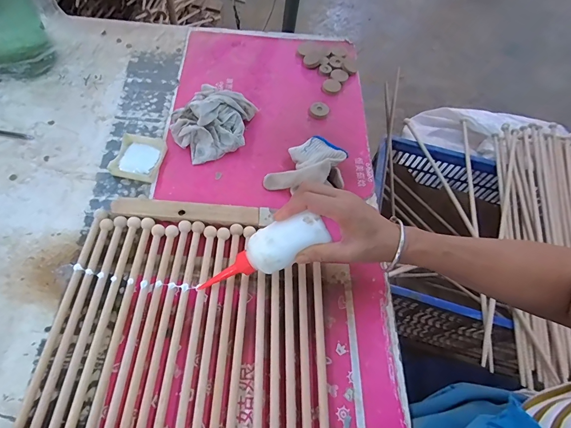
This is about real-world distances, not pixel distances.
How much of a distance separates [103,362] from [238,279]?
0.615 ft

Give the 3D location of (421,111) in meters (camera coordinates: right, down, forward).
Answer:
(0.603, -0.460, 1.519)

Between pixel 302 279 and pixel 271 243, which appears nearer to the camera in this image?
pixel 271 243

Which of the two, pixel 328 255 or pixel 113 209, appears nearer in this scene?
pixel 328 255

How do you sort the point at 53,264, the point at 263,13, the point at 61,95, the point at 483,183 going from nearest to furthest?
the point at 53,264 → the point at 61,95 → the point at 483,183 → the point at 263,13

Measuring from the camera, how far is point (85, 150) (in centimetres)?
51.7

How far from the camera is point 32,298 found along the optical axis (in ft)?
1.319

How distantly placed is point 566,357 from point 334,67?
27.76 inches

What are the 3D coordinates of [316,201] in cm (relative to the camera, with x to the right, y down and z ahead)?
(3.3, -1.4, 37.4)

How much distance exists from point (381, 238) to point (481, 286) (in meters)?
0.130

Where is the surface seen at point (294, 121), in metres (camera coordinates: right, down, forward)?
(0.015, -0.166, 0.592)

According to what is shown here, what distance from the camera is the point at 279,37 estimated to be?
2.268 ft

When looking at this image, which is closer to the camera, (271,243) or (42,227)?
(271,243)

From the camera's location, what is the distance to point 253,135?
1.868ft

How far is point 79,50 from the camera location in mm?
623

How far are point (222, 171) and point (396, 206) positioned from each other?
649mm

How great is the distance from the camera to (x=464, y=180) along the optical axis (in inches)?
38.27

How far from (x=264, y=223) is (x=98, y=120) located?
1.144 ft

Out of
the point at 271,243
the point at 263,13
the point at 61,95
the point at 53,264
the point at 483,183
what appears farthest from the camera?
the point at 263,13

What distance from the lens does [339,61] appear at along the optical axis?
671 millimetres

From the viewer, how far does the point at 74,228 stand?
45.5cm

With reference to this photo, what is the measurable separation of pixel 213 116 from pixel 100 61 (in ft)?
0.957

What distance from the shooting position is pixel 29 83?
0.570 metres
